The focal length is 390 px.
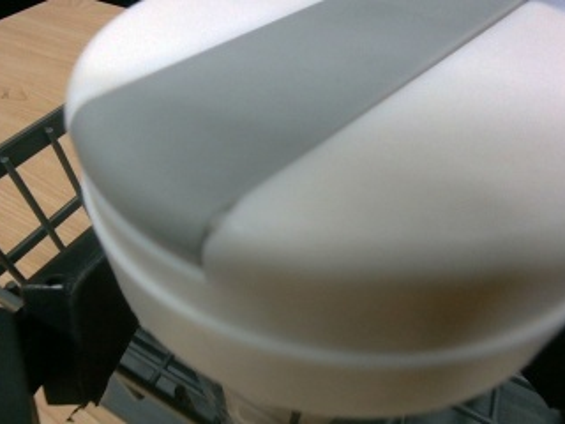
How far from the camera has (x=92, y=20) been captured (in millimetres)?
432

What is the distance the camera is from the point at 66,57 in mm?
374

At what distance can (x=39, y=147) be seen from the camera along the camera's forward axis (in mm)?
141

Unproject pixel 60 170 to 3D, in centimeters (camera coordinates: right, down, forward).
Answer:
(-15.8, -3.0, 26.5)

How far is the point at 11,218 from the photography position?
0.774ft

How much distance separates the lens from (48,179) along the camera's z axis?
259 millimetres

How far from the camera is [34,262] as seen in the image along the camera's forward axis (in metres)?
0.215

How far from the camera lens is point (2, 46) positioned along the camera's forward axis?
384mm

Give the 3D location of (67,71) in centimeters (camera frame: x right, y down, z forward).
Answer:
(-20.5, -13.4, 35.6)

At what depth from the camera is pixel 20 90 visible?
0.331 meters

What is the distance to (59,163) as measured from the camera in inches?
10.61

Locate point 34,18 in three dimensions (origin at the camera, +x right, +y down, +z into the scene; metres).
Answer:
(-0.290, -0.226, 0.431)
